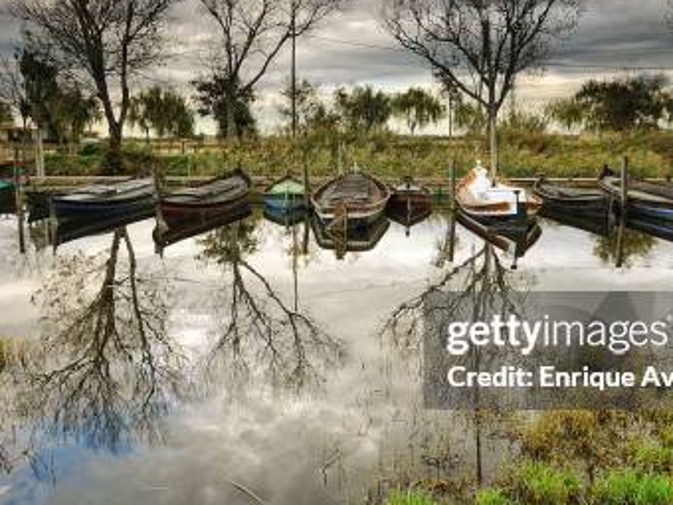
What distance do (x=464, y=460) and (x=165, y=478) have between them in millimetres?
2484

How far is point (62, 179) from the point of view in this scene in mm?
29275

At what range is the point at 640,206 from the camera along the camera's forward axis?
19891 millimetres

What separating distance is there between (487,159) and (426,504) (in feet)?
94.1

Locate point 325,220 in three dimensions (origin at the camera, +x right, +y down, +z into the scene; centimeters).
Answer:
(-32, -90, 1792)

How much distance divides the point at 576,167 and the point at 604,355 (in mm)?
25045

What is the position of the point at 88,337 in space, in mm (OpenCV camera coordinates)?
(-3455, 1174, 8914)

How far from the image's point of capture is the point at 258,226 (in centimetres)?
1976

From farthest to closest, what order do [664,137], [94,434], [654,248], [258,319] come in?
[664,137] → [654,248] → [258,319] → [94,434]

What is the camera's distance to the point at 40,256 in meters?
15.0

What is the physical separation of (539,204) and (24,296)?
1359cm

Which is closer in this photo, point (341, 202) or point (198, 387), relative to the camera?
point (198, 387)

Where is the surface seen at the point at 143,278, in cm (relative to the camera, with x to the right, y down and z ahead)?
(-383, 50, 1268)

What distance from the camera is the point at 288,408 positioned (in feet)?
22.3

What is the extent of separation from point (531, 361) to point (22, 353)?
6.33 meters

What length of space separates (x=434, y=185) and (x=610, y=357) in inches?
806

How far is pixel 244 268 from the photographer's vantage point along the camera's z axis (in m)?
13.6

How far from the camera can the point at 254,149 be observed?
114 ft

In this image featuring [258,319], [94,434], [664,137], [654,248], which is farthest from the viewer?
[664,137]

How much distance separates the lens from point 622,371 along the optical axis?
7.34 m

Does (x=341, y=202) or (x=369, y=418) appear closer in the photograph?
(x=369, y=418)

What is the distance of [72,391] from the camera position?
7.11 meters

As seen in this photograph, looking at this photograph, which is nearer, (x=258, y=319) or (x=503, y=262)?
(x=258, y=319)
